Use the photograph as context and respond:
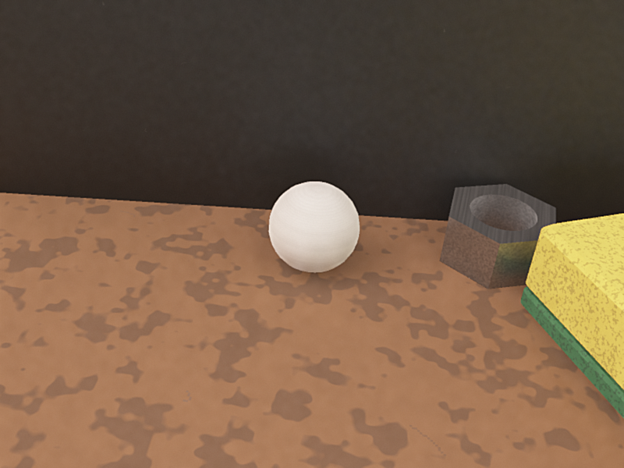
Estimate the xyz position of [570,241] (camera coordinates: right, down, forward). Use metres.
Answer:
(0.070, 0.002, 0.221)

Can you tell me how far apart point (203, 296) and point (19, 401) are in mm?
59

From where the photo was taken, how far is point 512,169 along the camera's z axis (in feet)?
0.88

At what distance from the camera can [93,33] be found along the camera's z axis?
0.24 meters

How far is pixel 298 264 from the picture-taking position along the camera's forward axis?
23.6 centimetres

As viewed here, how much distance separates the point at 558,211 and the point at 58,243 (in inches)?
6.45

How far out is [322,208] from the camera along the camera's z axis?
230 millimetres

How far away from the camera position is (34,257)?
24.0 centimetres

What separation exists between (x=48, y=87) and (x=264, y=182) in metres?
0.07

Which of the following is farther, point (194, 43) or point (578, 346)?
point (194, 43)

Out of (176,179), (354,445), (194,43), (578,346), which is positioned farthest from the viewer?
(176,179)

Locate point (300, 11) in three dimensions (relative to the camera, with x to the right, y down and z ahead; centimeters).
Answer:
(-0.3, -6.5, 23.6)

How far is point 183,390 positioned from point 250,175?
88mm

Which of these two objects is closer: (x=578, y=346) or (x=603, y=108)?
(x=578, y=346)

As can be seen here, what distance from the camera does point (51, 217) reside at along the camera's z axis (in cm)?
25.8

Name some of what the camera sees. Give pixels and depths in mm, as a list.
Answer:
- nut (490, 245): 240 mm

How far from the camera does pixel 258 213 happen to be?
0.889ft

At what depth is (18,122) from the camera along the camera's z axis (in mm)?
253
